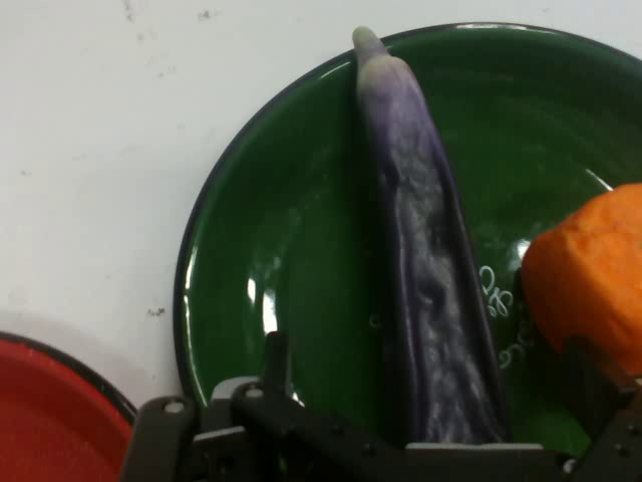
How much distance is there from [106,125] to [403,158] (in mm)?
162

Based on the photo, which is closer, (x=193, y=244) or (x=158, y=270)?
(x=193, y=244)

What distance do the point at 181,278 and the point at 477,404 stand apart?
117 mm

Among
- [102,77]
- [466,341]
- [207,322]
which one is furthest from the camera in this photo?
[102,77]

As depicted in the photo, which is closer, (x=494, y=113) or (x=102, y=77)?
(x=494, y=113)

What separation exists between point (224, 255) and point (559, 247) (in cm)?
12.6

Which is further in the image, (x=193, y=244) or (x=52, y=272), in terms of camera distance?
(x=52, y=272)

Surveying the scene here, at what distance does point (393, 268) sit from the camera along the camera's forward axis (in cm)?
21.8

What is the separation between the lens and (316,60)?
30.4 centimetres

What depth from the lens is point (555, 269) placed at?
214mm

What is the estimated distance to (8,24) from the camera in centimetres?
34.3

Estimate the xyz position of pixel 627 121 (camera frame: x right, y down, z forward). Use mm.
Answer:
(129, -50, 259)

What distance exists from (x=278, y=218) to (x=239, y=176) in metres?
0.025

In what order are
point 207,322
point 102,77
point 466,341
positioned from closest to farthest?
1. point 466,341
2. point 207,322
3. point 102,77

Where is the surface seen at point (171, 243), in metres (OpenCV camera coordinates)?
(-0.069, 0.001, 0.278)

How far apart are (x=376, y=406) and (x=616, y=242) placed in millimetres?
105

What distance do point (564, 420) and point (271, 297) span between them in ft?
0.402

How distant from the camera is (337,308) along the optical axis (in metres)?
0.252

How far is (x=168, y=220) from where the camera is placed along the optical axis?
0.283 metres

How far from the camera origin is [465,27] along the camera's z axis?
263mm

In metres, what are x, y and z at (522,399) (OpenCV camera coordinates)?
(0.077, 0.061, 0.234)

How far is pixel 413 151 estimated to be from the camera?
23.1 centimetres

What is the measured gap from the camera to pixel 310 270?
0.849 ft
